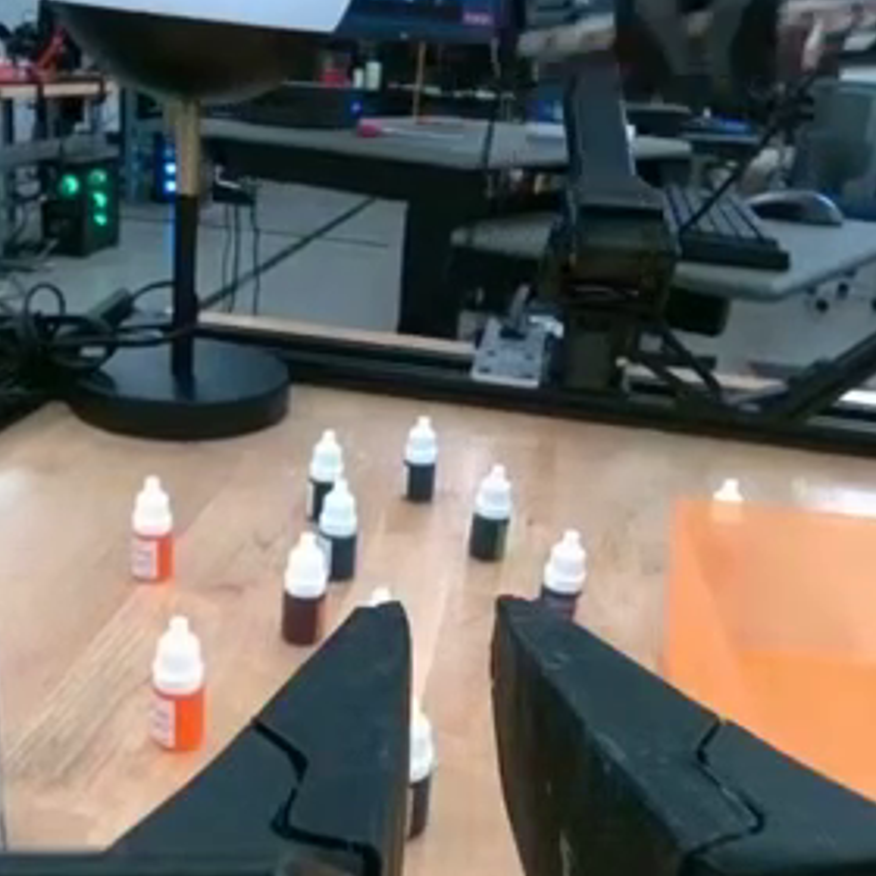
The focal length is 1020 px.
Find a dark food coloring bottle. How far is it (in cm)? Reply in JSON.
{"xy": [308, 580], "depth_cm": 42.5}
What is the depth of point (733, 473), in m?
0.66
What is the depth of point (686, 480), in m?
0.65
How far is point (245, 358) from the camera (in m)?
0.74
